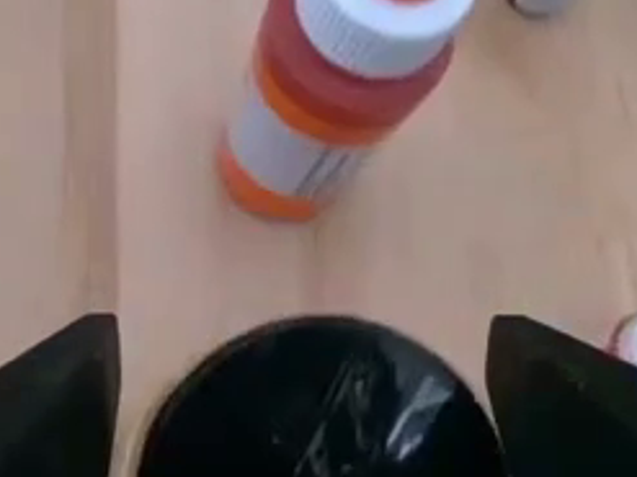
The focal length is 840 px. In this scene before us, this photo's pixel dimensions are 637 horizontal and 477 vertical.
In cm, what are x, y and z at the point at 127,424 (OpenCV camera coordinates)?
(-4.6, 4.4, 19.6)

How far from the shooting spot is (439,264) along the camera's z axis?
8.90 inches

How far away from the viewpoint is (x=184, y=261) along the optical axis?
209mm

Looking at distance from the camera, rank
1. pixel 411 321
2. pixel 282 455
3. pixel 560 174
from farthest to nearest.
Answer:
pixel 560 174, pixel 411 321, pixel 282 455

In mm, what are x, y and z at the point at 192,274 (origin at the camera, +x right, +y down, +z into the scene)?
(-32, 9, 209)

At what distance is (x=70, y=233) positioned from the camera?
204 mm

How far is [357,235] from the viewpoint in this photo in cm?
22.2

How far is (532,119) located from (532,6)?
0.109ft

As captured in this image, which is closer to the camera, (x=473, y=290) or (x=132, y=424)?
(x=132, y=424)

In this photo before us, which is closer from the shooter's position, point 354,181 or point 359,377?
point 359,377

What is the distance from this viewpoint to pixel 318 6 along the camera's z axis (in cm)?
13.4

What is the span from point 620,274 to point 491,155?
1.88 inches

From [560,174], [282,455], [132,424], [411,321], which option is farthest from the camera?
[560,174]

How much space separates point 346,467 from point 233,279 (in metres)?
0.123

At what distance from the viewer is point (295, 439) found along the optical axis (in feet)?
0.298

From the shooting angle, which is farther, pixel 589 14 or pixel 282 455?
pixel 589 14

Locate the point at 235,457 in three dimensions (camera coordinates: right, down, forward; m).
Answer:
(-0.009, 0.024, 0.090)

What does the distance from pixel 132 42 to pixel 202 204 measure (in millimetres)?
49

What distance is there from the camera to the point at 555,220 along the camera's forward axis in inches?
9.36

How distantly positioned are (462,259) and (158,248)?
0.081 meters

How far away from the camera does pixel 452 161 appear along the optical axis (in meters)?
0.234

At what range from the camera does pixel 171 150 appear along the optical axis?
21.5cm

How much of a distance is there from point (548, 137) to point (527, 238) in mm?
31
